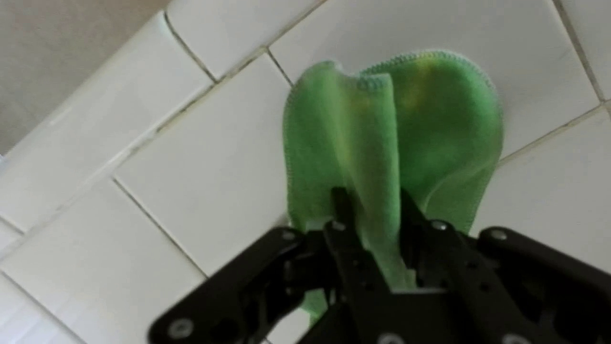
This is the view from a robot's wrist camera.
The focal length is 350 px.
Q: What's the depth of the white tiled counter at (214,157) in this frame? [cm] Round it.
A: around 18 centimeters
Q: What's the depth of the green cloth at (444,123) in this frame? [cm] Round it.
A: around 15 centimeters
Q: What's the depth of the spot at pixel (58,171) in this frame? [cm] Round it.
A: around 19 centimeters
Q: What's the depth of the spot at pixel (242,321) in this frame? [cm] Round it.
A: around 8 centimeters
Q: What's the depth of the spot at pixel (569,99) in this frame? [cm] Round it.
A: around 16 centimeters
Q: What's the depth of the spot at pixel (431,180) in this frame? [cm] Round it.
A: around 16 centimeters
